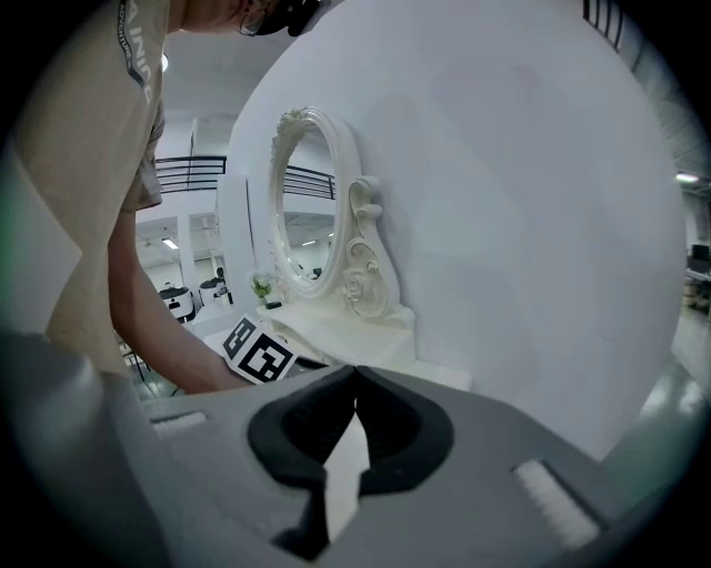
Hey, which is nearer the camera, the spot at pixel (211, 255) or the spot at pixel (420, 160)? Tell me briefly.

The spot at pixel (420, 160), by the look of it.

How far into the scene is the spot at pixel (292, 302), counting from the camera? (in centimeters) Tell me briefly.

Depth: 72.3 cm.

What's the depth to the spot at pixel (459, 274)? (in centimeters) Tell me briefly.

It's about 27.4 cm away.

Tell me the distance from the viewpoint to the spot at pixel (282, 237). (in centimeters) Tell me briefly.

I'd say 73.6 cm.

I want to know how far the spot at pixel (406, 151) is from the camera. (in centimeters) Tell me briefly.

The camera is 28.6 cm from the spot at pixel (406, 151).

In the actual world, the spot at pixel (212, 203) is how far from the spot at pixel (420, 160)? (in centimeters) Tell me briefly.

They're about 456.1 cm apart.

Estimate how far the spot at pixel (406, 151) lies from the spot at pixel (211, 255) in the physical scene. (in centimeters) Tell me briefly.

Approximately 530.9 cm.

